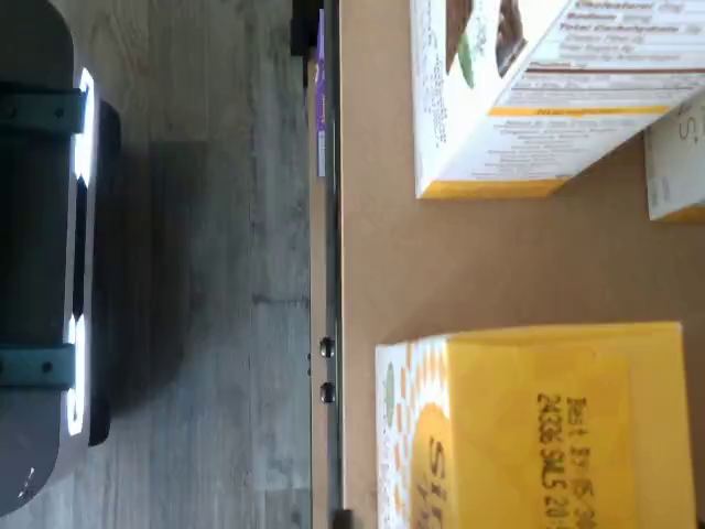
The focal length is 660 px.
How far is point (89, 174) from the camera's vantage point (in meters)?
0.690

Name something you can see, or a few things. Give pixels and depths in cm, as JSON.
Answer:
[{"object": "tan shelf board", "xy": [440, 265], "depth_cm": 25.7}]

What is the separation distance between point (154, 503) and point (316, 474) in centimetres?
23.5

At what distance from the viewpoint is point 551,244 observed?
0.856 ft

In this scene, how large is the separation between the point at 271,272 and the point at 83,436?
14.77 inches

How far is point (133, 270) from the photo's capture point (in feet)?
3.161

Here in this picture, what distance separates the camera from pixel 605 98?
0.529 feet

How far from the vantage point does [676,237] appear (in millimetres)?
265

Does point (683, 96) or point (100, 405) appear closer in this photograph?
point (683, 96)

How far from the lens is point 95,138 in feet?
2.348

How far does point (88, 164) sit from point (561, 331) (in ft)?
2.165

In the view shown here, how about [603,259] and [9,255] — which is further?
[9,255]

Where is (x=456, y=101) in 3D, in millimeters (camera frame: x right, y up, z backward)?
(27, 49, -188)

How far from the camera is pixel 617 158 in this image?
268 millimetres

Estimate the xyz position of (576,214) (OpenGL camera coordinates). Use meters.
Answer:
(0.085, 0.025, -0.263)

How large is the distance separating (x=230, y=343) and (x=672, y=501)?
2.892 feet

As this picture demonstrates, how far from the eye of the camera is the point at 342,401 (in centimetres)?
25.4

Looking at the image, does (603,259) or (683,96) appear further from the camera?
(603,259)
